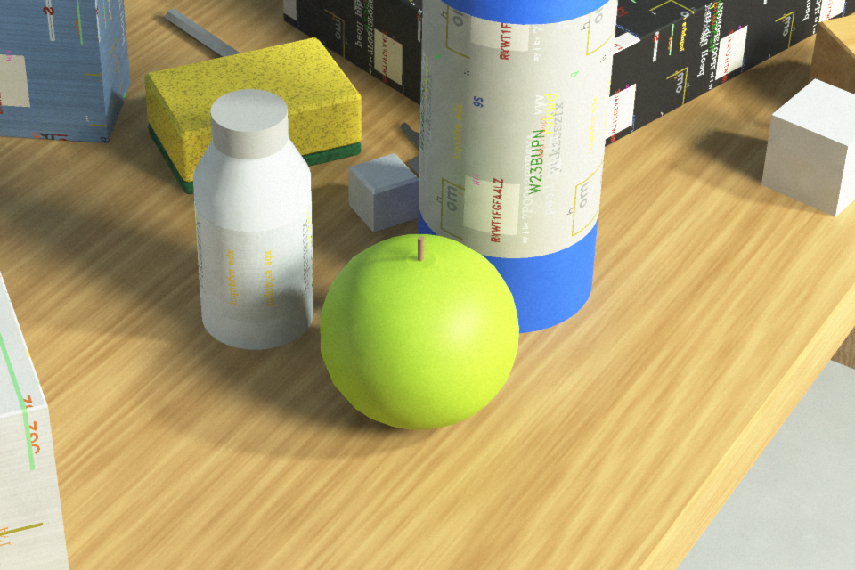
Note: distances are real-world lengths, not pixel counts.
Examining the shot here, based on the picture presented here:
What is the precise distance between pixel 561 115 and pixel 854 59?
219 mm

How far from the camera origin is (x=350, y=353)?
764 mm

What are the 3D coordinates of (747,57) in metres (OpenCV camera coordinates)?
(0.159, -0.113, 1.006)

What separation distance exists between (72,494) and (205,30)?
1.073 feet

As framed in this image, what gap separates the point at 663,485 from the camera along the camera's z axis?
77.9 centimetres

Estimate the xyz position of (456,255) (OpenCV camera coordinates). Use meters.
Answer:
(0.011, -0.011, 0.776)

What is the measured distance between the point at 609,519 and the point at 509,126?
0.511 ft

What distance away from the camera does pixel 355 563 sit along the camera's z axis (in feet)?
2.440

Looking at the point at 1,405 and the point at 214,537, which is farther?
the point at 214,537

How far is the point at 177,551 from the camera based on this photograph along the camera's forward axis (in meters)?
0.747

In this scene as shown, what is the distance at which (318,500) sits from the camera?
76.9cm

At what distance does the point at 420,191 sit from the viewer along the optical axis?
2.758ft

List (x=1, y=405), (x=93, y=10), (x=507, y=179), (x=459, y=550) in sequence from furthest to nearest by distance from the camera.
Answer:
1. (x=93, y=10)
2. (x=507, y=179)
3. (x=459, y=550)
4. (x=1, y=405)

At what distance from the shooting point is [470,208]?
2.669 feet

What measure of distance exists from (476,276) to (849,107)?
24.0 cm

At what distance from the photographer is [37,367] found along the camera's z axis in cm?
82.6
